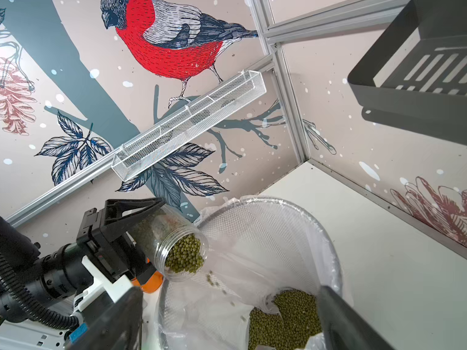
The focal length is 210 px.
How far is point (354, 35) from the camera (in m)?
0.402
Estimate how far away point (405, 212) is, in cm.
50.6
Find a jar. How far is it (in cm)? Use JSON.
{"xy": [156, 233], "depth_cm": 24.9}
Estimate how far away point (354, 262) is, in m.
0.460
